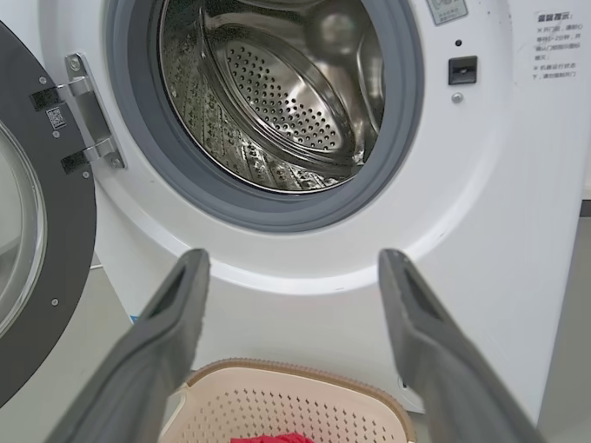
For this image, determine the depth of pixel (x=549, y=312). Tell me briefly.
The distance between the lens and pixel (x=549, y=312) is 440 millimetres.
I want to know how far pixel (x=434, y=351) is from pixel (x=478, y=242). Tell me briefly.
The Euclidean distance from pixel (x=434, y=351) to pixel (x=478, y=242) measures 376 millimetres.
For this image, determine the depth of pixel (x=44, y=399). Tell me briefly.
From where the picture was taken, pixel (x=44, y=399) is about 785 millimetres away.
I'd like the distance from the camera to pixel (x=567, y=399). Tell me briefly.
Measured from the camera, pixel (x=567, y=399) is 608 millimetres away.
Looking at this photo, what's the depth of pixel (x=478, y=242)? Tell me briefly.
Relative to the camera, pixel (x=478, y=242) sits at a depth of 424 millimetres.
